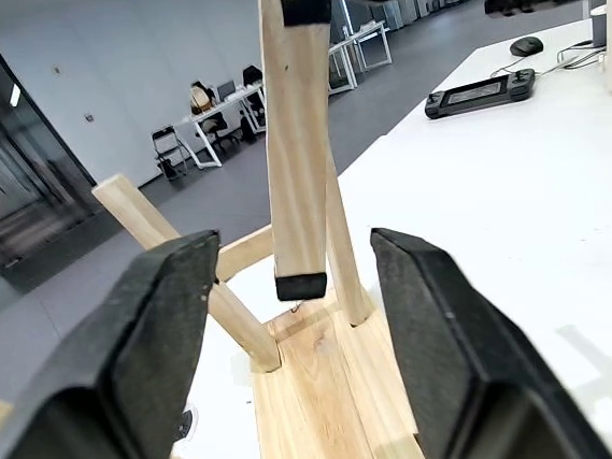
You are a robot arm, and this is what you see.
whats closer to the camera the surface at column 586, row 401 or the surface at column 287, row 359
The surface at column 586, row 401.
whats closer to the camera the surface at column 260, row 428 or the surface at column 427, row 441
The surface at column 427, row 441.
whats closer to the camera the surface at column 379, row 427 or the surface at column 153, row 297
The surface at column 153, row 297.
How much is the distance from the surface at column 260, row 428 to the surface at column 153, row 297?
267 mm.
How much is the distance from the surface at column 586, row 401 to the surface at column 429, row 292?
244 mm.
